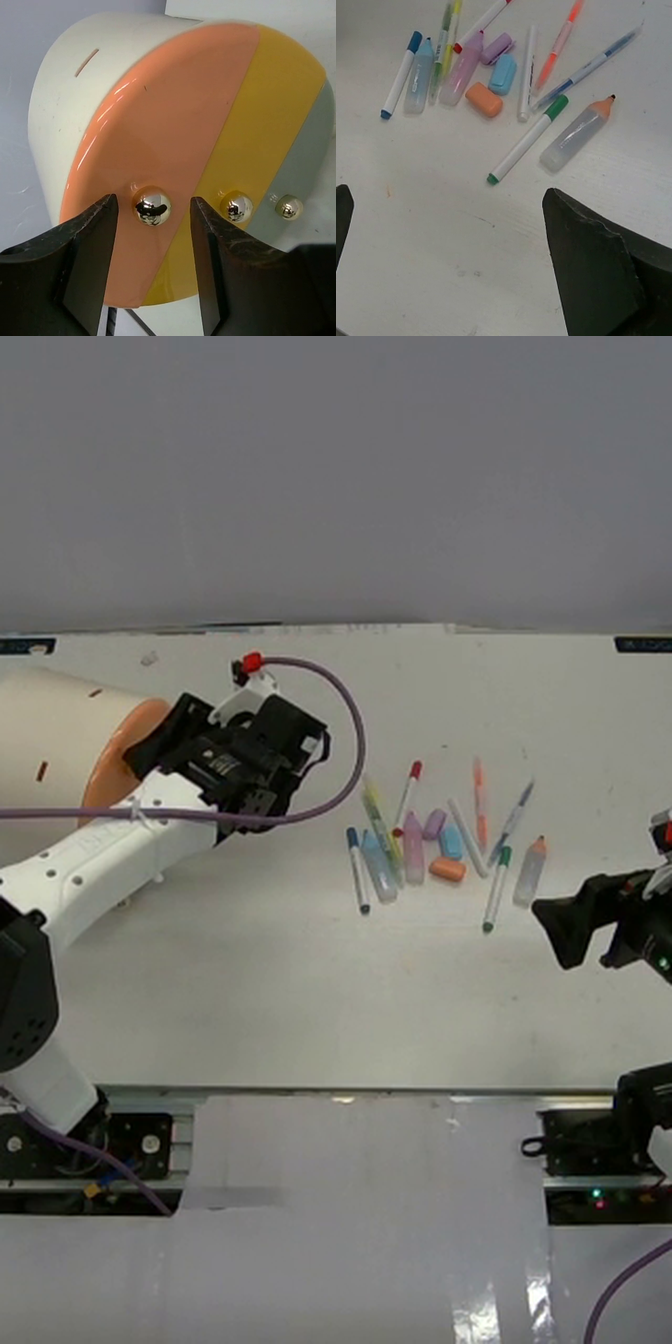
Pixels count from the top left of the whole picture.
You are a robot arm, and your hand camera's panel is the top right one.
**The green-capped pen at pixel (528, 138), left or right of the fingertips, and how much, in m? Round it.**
right: 0.07

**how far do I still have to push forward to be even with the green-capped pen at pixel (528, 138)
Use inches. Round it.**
7

